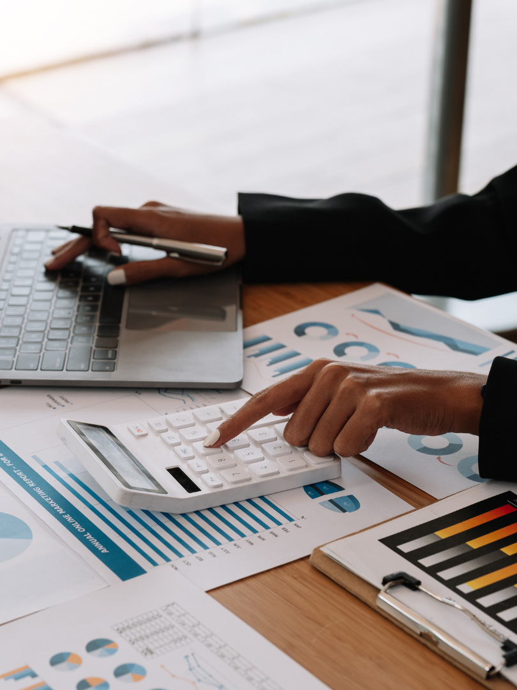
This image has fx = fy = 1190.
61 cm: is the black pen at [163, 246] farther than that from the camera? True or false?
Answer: true
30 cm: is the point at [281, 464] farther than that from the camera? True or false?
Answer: true
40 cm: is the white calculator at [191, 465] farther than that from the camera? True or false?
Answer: true
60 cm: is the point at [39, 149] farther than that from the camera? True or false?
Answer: true
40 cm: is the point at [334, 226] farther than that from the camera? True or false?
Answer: true
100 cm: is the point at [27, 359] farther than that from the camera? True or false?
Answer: false
